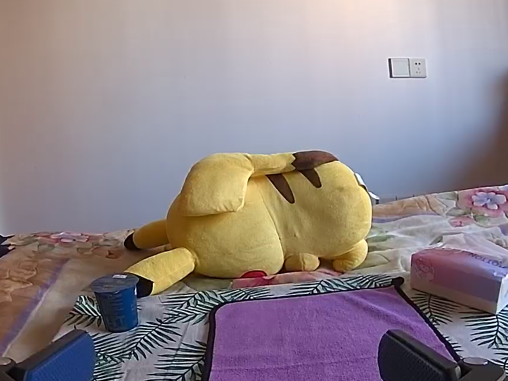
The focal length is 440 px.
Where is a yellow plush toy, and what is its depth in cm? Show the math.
Position in the image: (265, 224)
Edges: (165, 217), (371, 212)
Apparent size = √((371 - 165)² + (217 - 212)²) = 206 px
Real size ≈ 37.7 cm
Depth = focal length · real size / apparent size = 440 · 37.7 / 206 = 80.5 cm
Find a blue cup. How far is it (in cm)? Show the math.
Position in the image: (117, 303)
Edges: (97, 304), (137, 303)
Apparent size = √((137 - 97)² + (304 - 303)²) = 40 px
Real size ≈ 5.6 cm
Depth = focal length · real size / apparent size = 440 · 5.6 / 40 = 61.6 cm
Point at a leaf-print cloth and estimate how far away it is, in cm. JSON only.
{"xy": [152, 373], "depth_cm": 47.8}
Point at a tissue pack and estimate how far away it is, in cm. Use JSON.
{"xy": [464, 278], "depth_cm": 54.6}
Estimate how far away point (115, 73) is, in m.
1.51
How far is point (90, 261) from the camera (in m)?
0.88
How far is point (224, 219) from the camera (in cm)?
76.2
